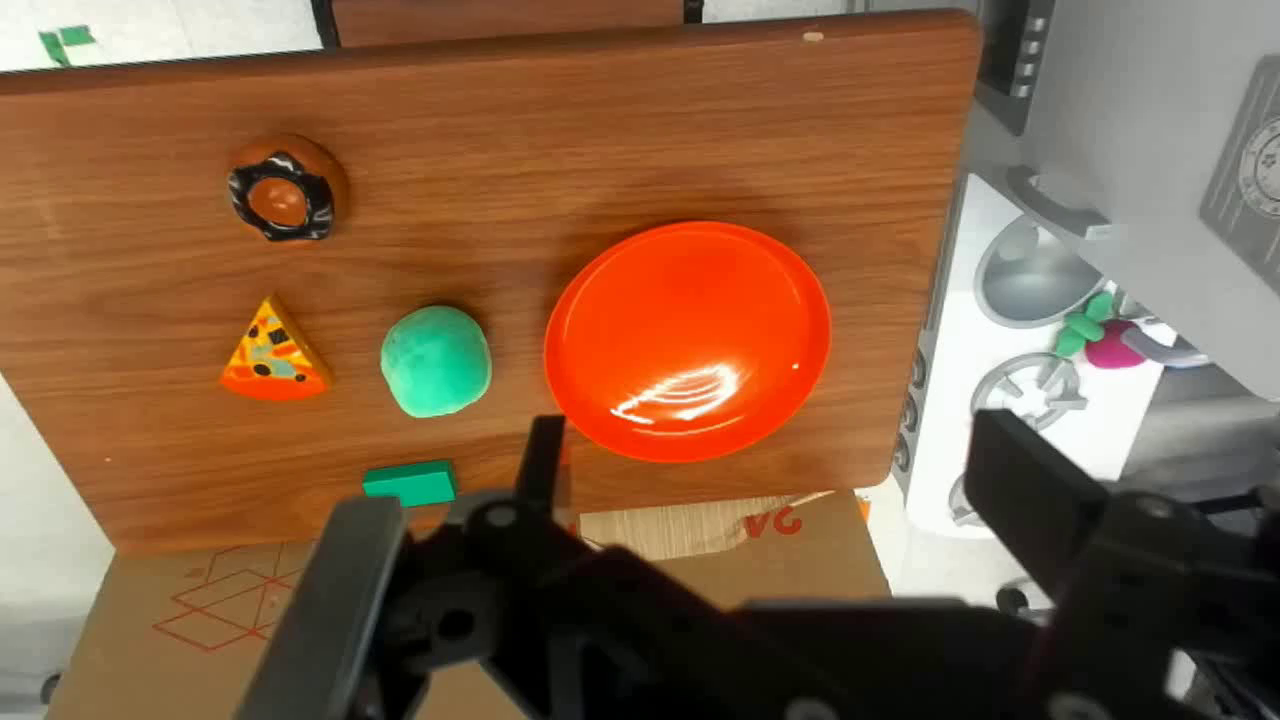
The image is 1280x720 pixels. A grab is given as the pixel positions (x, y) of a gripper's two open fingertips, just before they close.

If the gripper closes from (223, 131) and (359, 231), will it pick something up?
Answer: Yes

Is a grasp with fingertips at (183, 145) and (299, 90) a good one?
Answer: No

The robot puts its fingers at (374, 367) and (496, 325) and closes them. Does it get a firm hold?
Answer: Yes

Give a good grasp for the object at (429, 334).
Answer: [[366, 337], [508, 369]]

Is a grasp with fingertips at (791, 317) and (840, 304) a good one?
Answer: Yes

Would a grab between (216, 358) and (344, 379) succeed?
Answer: Yes

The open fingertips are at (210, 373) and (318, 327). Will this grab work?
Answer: Yes

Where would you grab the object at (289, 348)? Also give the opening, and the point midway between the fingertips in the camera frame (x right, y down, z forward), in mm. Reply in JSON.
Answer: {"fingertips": [[223, 333], [346, 390]], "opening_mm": 78, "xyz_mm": [-223, 0, 459]}

